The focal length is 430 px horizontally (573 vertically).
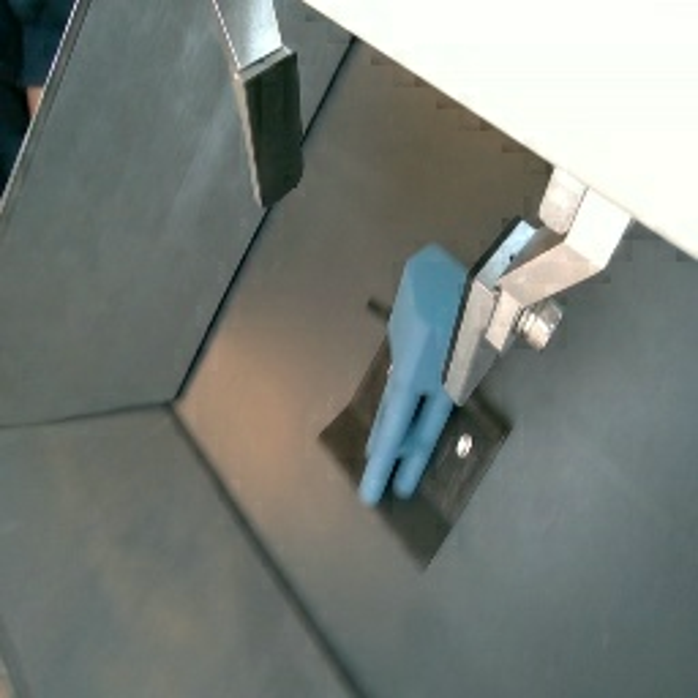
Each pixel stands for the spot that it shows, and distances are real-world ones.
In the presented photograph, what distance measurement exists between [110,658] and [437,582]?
289mm

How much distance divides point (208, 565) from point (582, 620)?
0.325m

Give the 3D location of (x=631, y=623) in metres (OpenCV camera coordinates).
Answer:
(0.207, 0.147, 0.300)

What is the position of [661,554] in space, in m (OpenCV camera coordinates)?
(0.224, 0.108, 0.295)

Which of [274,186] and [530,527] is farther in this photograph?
[530,527]

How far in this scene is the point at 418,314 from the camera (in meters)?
0.240

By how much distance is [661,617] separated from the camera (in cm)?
29.3

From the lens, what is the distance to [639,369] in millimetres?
306

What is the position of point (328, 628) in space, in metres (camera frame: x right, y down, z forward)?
(-0.012, 0.197, 0.397)

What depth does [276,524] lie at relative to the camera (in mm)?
427

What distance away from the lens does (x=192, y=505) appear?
1.446 feet

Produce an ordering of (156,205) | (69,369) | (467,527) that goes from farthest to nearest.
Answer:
(69,369) → (156,205) → (467,527)

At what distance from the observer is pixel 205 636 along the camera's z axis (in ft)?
1.260

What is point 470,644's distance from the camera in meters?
0.344

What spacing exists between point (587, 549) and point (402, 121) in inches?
12.21

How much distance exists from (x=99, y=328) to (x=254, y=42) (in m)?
0.392

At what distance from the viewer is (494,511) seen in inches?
13.48

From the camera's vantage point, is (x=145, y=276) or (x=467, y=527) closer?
(x=467, y=527)

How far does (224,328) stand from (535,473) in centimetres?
32.4

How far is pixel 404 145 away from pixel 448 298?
18.3 centimetres

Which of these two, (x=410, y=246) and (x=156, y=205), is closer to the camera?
(x=410, y=246)

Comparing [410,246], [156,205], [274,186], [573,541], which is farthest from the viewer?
[156,205]

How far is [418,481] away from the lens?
0.345 meters
